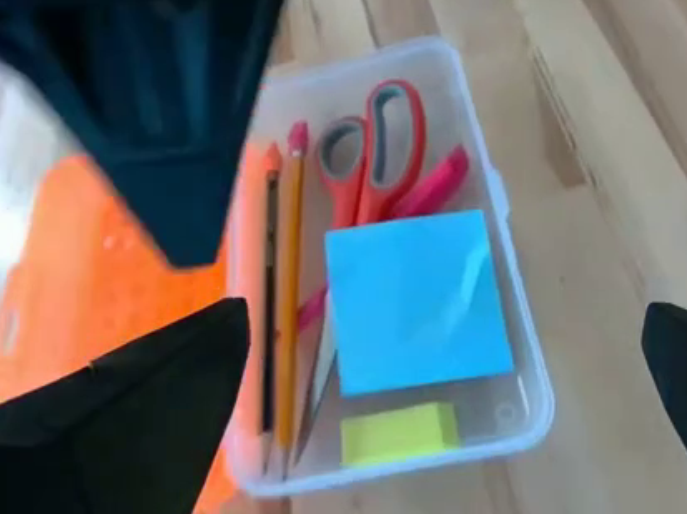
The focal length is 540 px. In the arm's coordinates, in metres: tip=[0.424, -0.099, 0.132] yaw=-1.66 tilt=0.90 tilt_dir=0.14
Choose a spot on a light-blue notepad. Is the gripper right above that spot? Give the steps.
Light-blue notepad: pixel (415, 296)
Going straight down, the gripper lands at: (525, 438)
Offset right in the picture ≈ -0.041 m
Offset up in the picture ≈ 0.060 m
Picture right, in the arm's axes = (cos(yaw), sin(yaw)) = (cos(-1.66), sin(-1.66)) = (-0.089, -0.996)
Picture up, in the arm's axes = (-sin(yaw), cos(yaw)) = (0.996, -0.089)
Move = offset right × picture right + offset up × picture up = -0.041 × (-0.089, -0.996) + 0.060 × (0.996, -0.089) = (0.063, 0.035) m
Goal = tip + move = (0.424, -0.099) + (0.063, 0.035) = (0.487, -0.064) m
Distance to move = √(0.063² + 0.035²) = 0.072 m
Lined up (within 0.02 m)? 0.072 ≥ 0.02, so no
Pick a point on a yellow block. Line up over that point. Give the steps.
Yellow block: pixel (398, 431)
Going straight down, the gripper lands at: (525, 438)
Offset right in the picture ≈ -0.054 m
Offset up in the picture ≈ 0.003 m
Picture right, in the arm's axes = (cos(yaw), sin(yaw)) = (cos(-1.66), sin(-1.66)) = (-0.089, -0.996)
Picture up, in the arm's axes = (-sin(yaw), cos(yaw)) = (0.996, -0.089)
Move = offset right × picture right + offset up × picture up = -0.054 × (-0.089, -0.996) + 0.003 × (0.996, -0.089) = (0.008, 0.054) m
Goal = tip + move = (0.424, -0.099) + (0.008, 0.054) = (0.432, -0.045) m
Distance to move = √(0.008² + 0.054²) = 0.055 m
Lined up already (within 0.02 m)? 0.055 ≥ 0.02, so no
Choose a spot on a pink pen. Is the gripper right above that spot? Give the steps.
Pink pen: pixel (443, 180)
Going straight down, the gripper lands at: (525, 438)
Offset right in the picture ≈ -0.027 m
Offset up in the picture ≈ 0.124 m
Picture right, in the arm's axes = (cos(yaw), sin(yaw)) = (cos(-1.66), sin(-1.66)) = (-0.089, -0.996)
Picture up, in the arm's axes = (-sin(yaw), cos(yaw)) = (0.996, -0.089)
Move = offset right × picture right + offset up × picture up = -0.027 × (-0.089, -0.996) + 0.124 × (0.996, -0.089) = (0.126, 0.016) m
Goal = tip + move = (0.424, -0.099) + (0.126, 0.016) = (0.550, -0.083) m
Distance to move = √(0.126² + 0.016²) = 0.127 m
Lined up (within 0.02 m)? 0.127 ≥ 0.02, so no
